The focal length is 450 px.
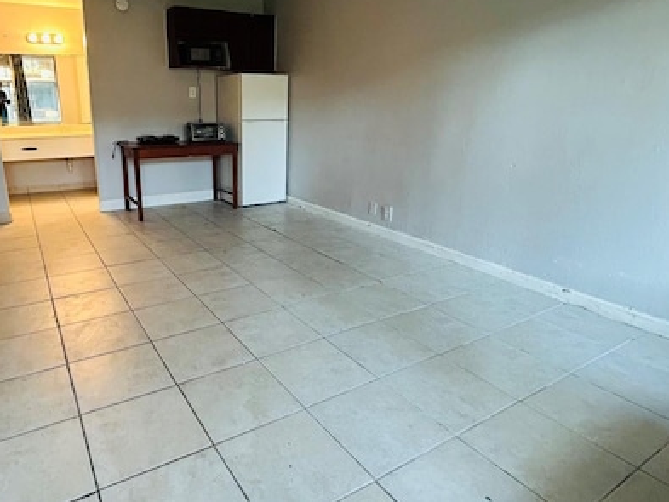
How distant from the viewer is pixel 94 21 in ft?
13.0

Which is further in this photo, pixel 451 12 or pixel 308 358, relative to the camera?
pixel 451 12

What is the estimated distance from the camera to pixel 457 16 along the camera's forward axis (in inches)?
125

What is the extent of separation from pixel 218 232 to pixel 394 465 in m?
2.85

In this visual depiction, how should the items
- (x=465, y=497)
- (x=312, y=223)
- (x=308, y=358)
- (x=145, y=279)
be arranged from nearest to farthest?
(x=465, y=497)
(x=308, y=358)
(x=145, y=279)
(x=312, y=223)

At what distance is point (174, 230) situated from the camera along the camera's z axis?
13.2 ft

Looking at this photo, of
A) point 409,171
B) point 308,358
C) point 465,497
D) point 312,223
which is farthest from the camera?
point 312,223

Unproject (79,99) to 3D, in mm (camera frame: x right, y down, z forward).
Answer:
(-3381, -2008, 5336)

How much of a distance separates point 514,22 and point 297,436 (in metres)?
2.69

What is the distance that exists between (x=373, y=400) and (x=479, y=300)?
4.24 feet

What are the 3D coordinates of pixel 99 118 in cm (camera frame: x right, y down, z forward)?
(-246, -139, 426)

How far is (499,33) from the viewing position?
9.77ft

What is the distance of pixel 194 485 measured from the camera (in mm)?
1424

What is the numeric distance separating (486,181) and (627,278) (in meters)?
0.97

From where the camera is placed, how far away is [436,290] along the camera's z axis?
3.08m

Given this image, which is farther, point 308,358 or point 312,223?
point 312,223

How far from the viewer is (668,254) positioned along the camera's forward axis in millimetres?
2584

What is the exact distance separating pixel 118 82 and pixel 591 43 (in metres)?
4.01

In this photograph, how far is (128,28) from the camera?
418cm

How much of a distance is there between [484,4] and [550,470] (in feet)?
8.77

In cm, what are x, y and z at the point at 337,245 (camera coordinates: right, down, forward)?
(-1, -6, 383)

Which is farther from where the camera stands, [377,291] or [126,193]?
[126,193]

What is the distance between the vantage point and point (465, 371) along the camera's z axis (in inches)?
86.6
